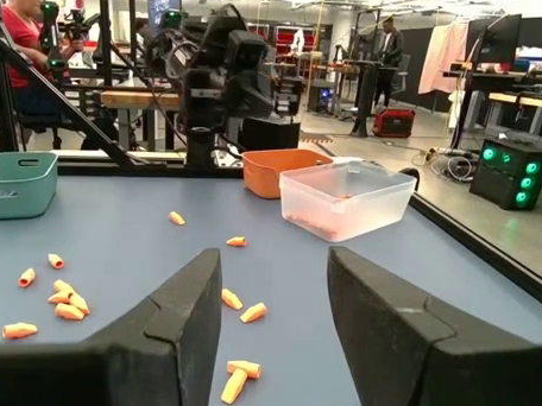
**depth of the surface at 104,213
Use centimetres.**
About 55.3 cm

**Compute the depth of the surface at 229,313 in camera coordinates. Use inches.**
About 14.4 in

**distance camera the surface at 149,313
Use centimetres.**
About 6.6 cm

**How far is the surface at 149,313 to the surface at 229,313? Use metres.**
About 0.314 m

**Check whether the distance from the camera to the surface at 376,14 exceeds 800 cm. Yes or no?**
No

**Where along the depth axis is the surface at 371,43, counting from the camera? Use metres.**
About 4.578 m

